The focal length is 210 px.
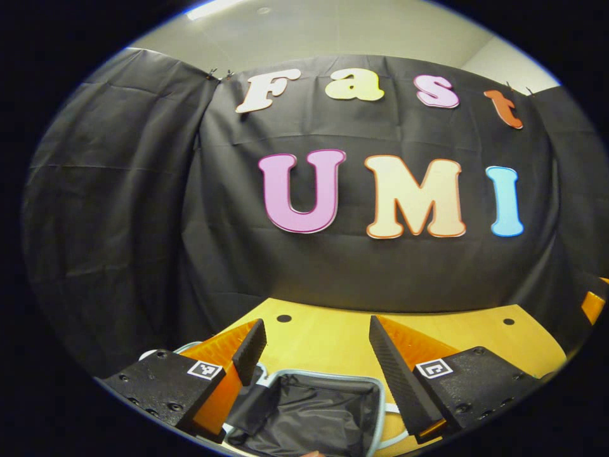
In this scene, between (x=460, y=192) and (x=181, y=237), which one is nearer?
(x=460, y=192)

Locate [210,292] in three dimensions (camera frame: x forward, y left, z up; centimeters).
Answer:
(83.6, 44.6, -33.7)

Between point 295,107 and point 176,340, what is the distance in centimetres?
123.5

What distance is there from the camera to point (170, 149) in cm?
66.3

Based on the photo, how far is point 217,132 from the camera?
745 mm

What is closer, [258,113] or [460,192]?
[460,192]

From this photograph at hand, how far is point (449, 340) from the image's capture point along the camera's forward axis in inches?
15.39

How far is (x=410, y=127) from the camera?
53.3 centimetres

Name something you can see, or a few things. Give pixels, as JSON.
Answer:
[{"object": "open suitcase", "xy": [319, 413]}]

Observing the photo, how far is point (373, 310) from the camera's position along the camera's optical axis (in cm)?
64.7

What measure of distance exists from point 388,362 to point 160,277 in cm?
88.4

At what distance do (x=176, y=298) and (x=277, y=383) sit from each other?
2.263 ft

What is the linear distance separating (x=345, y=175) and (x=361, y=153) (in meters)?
0.101

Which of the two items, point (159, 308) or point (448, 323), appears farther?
point (159, 308)

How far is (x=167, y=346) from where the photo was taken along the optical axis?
0.604 metres

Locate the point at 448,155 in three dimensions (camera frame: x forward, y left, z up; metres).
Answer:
(0.501, -0.466, 0.277)

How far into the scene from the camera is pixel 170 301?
69.6cm

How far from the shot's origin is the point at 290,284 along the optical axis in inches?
29.13
